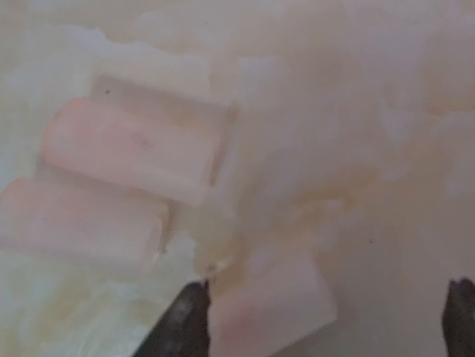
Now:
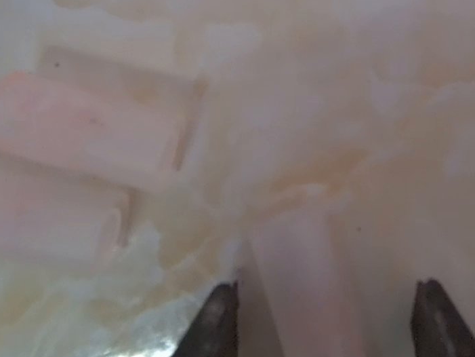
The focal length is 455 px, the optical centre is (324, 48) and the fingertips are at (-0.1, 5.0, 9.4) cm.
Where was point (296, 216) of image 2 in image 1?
[315, 228]
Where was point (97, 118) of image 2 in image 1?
[146, 140]
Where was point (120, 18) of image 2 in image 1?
[164, 52]
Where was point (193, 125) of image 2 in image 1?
[226, 146]
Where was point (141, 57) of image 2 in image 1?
[182, 86]
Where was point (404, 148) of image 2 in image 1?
[411, 169]
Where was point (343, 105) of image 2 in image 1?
[358, 130]
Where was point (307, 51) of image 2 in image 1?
[327, 82]
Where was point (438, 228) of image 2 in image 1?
[440, 241]
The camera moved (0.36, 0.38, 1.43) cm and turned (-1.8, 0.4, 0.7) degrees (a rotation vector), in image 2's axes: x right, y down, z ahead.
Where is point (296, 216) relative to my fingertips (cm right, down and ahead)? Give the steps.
Same point in image 1: (315, 228)
Lens distortion: small
Corrected for the turn = (315, 228) rotated by (1.8, -0.4, -0.7) degrees = (314, 212)
Parallax in x = 314 − 296 = 18 px
Pixels from centre = 314 − 324 = -10 px
Depth = (focal length × move right − pixels from centre × move ahead) ÷ parallax = (455 × 0.36 − (-10) × 1.43) ÷ 18 = (163.8 − (-14.3)) ÷ 18 = 178.1 ÷ 18 = 9.9 cm
Right of the camera ≈ -0.6 cm
Down from the camera ≈ 3.4 cm
Offset = (right, down, depth) − fingertips = (-0.6, 3.4, 9.9) − (-0.1, 5.0, 9.4) = (-0.5, -1.6, 0.5) cm
Is that point where the fingertips would close? maybe
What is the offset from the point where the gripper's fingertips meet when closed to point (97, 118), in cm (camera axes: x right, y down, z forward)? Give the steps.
Same point in image 1: (146, 140)
Lens distortion: small
Corrected for the turn = (146, 140) rotated by (1.8, -0.4, -0.7) degrees = (144, 128)
Parallax in x = 144 − 97 = 47 px
Pixels from centre = 144 − 324 = -180 px
Depth = (focal length × move right − pixels from centre × move ahead) ÷ parallax = (455 × 0.36 − (-180) × 1.43) ÷ 47 = (163.8 − (-257.4)) ÷ 47 = 421.2 ÷ 47 = 9.0 cm
Right of the camera = (x − centre x) × depth ÷ focal length = (97 − 324) × 9.0 ÷ 455 = -4.5 cm
Down from the camera = (y − centre y) × depth ÷ focal length = (118 − 48) × 9.0 ÷ 455 = 1.4 cm
Offset = (right, down, depth) − fingertips = (-4.5, 1.4, 9.0) − (-0.1, 5.0, 9.4) = (-4.4, -3.6, -0.4) cm
Is that point where the fingertips would close? no
